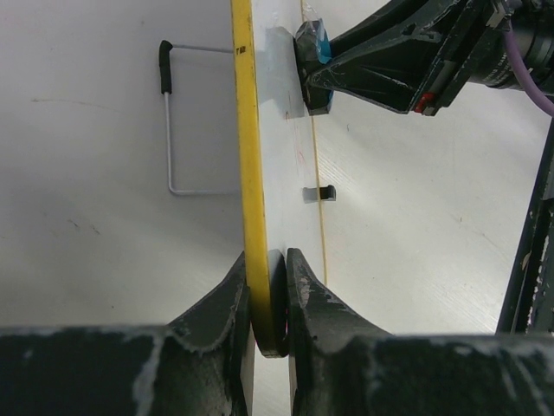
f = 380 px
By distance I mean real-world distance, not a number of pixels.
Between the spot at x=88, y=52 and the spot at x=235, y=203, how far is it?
Estimated: 19.4cm.
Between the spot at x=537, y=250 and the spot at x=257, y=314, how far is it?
Estimated: 58.0cm.
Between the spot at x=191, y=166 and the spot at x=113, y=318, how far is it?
Estimated: 14.9cm.
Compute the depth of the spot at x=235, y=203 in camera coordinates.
Roughly 36.6cm.
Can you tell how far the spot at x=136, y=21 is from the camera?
Roughly 37.1cm from the viewpoint.
